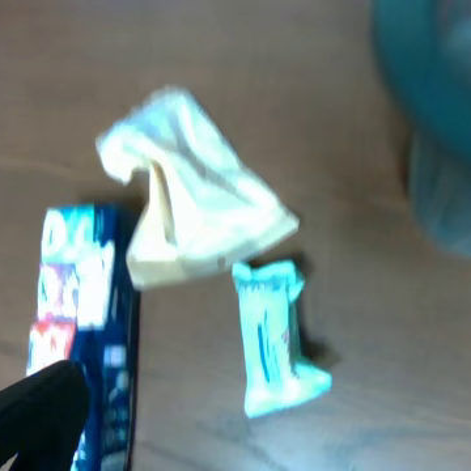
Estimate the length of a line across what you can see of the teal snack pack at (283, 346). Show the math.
Physical size ≈ 12.1 cm
Edge pixels: (276, 262), (289, 407)
Size in the image = √((289 - 276)² + (407 - 262)²) = 146 px
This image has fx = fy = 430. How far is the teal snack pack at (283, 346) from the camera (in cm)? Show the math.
Distance from the camera = focal length × physical size / size in the image = 430 × 12.1 / 146 = 35.6 cm
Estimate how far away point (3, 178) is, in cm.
48.1
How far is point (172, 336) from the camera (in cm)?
40.8
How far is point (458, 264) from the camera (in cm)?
38.6
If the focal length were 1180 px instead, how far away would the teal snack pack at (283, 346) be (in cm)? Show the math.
Distance from the camera = focal length × physical size / size in the image = 1180 × 12.1 / 146 = 97.8 cm
